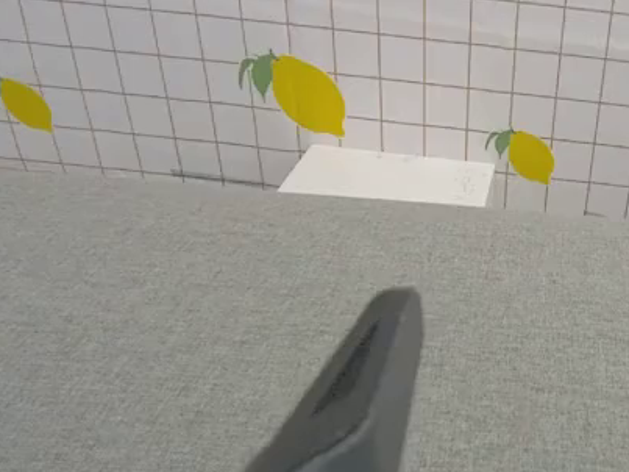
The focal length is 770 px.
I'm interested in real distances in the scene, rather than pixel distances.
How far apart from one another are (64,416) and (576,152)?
28.16 inches

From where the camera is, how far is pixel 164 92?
3.233ft

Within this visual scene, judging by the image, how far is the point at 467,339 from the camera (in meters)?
0.29

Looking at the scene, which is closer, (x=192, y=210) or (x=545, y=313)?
(x=545, y=313)

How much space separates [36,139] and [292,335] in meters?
0.86

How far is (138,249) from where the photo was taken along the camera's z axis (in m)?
0.36

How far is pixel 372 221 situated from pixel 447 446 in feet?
0.51

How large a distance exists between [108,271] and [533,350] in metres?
0.18

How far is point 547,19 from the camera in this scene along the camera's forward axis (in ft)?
2.60

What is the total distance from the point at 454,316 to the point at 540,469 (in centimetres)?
8.5

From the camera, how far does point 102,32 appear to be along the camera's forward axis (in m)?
0.97

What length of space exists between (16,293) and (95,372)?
0.230ft

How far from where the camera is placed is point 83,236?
1.243ft

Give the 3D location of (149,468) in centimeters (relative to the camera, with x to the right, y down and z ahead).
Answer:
(-4.8, 7.0, 24.8)

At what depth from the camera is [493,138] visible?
0.88 meters

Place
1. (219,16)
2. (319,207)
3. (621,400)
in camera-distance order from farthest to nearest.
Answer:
(219,16) > (319,207) > (621,400)

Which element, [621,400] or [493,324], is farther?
[493,324]

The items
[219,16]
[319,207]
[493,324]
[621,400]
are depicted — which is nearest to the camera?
[621,400]

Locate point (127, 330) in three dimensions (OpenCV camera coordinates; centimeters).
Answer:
(-6.6, 3.5, 31.1)

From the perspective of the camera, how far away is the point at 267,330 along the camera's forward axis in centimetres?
30.2

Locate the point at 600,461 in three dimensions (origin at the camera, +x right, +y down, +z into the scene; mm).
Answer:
(87, 72, 225)

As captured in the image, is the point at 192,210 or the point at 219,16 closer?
the point at 192,210

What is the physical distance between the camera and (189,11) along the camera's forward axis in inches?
36.19
